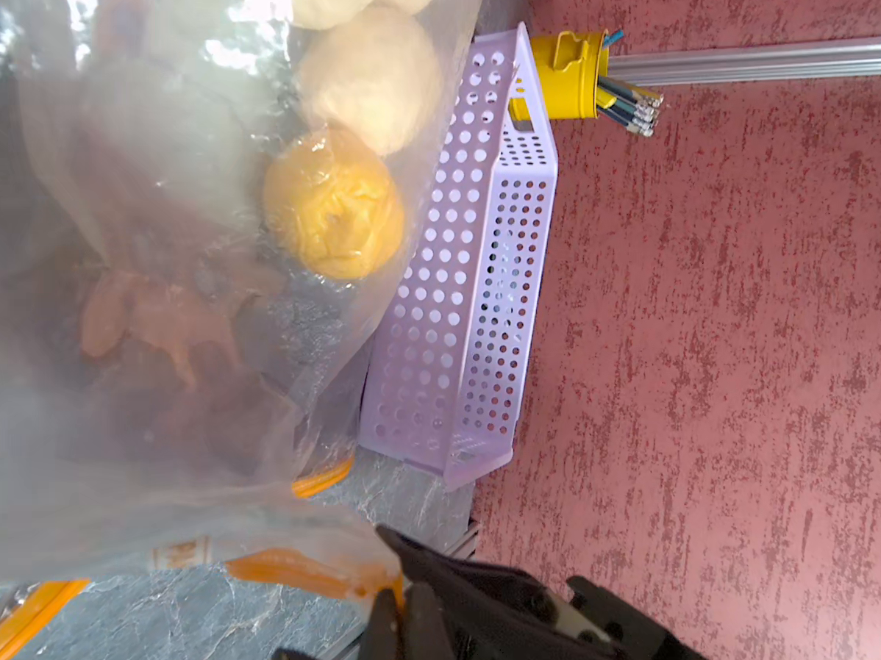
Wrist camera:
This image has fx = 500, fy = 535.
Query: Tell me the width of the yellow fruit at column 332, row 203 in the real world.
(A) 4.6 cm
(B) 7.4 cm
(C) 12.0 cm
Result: B
